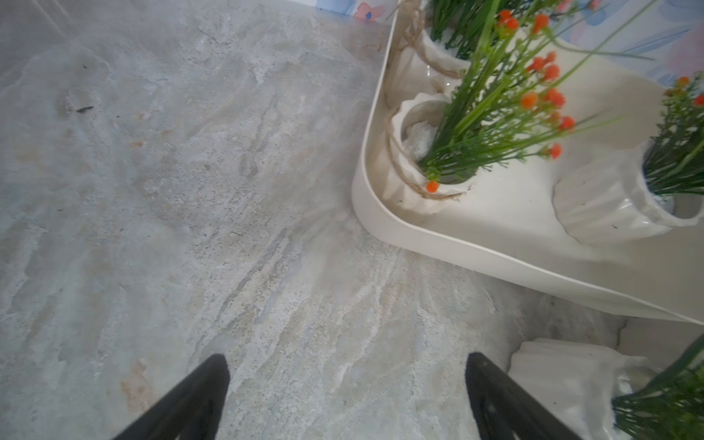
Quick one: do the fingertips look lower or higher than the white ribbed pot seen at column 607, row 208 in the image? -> Lower
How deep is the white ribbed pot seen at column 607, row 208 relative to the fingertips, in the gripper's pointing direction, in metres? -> Around 0.172 m
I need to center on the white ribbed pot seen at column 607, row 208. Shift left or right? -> Right
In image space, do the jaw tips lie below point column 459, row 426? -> No
